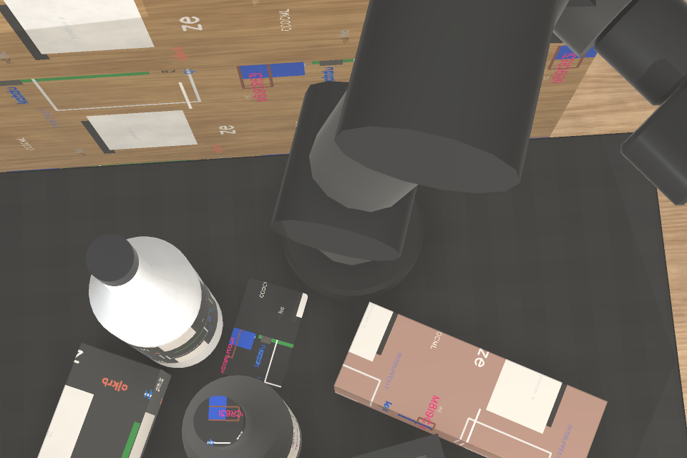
### Estimate the distance from the camera to the box at (464, 391). In centimetres, please. A rough figure will do. Leave out the unit.
94

### What distance is the surface at (51, 354) from the camera at (centimetres)? A rough figure will do. Leave out the unit.
102

### camera to the surface at (342, 442) distance pls
In centimetres, please. A rough figure will do. Leave out the unit.
100

### What's the camera depth reading for the bottle at (152, 299) (centimetres)? A rough figure will do. Leave out the unit.
80

### Report the depth value at the surface at (390, 419). In centimetres, please. A rough figure will do. Leave out the unit.
100

### Which is nearer to us in this shot, the surface at (398, 326) or the surface at (31, 76)?
surface at (398, 326)

### Range to the surface at (618, 158) (centimetres)? A rough figure will do. Leave out the unit.
105

### Can you measure the box at (464, 391) to the bottle at (152, 299) (centimetres)? A rough figure will do. Leave out the unit.
28

